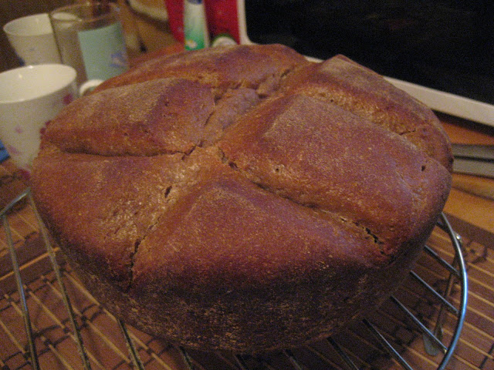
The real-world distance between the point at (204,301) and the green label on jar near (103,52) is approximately 37.0 cm.
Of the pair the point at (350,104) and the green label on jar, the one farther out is the green label on jar.
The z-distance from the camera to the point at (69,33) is 57.1 cm.
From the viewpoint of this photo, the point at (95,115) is 37.5 cm away.
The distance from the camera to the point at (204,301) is 32.7 cm.
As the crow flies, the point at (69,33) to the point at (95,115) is 24.6 cm.
